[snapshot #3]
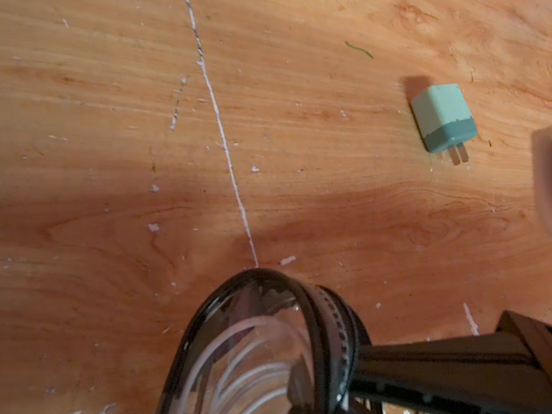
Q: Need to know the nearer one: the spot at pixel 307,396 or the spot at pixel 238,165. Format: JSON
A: {"estimate": "spot at pixel 307,396"}
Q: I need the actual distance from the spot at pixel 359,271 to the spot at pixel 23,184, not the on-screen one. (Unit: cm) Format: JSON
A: {"estimate_cm": 17.2}
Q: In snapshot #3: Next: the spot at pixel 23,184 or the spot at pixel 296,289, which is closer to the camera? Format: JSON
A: {"estimate": "spot at pixel 296,289"}
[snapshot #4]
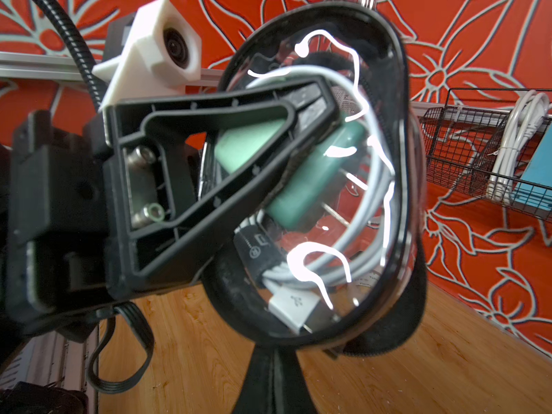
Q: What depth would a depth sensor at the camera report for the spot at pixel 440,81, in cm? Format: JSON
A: {"estimate_cm": 53.4}
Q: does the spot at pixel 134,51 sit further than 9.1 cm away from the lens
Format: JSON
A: {"estimate": true}
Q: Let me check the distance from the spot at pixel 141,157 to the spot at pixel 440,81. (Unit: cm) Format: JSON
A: {"estimate_cm": 67.2}
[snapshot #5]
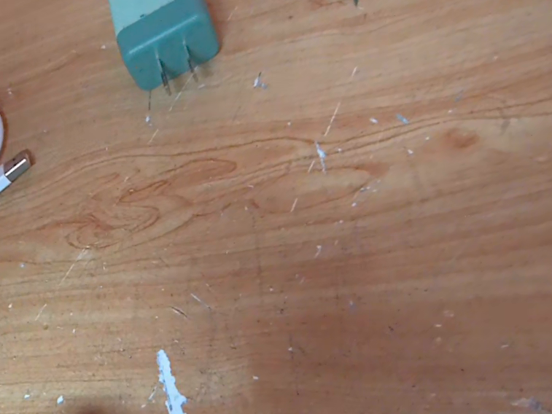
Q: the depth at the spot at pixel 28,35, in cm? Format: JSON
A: {"estimate_cm": 26.2}
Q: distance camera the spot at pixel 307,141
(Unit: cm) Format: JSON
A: {"estimate_cm": 21.2}
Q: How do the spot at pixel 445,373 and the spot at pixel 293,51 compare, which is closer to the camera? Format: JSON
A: {"estimate": "spot at pixel 445,373"}
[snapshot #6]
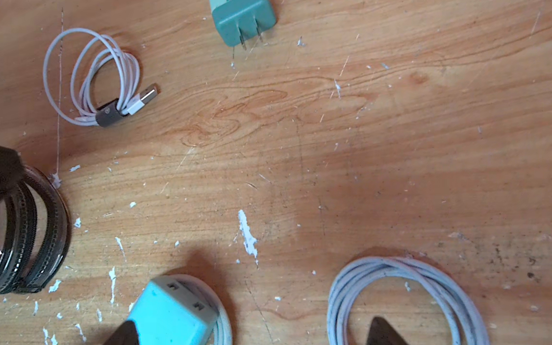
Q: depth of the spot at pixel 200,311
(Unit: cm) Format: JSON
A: {"estimate_cm": 17.6}
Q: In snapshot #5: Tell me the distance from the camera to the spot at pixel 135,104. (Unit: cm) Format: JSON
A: {"estimate_cm": 23.3}
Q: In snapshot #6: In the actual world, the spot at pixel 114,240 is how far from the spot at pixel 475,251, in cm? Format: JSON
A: {"estimate_cm": 22.4}
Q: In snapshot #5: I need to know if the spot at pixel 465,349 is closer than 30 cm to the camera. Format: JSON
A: {"estimate": true}
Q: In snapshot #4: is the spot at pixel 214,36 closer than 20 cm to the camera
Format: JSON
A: {"estimate": false}
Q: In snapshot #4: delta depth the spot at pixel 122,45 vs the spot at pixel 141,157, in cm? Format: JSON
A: {"estimate_cm": 3.7}
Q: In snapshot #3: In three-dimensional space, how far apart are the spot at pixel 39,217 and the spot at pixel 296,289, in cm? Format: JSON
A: {"estimate_cm": 11.7}
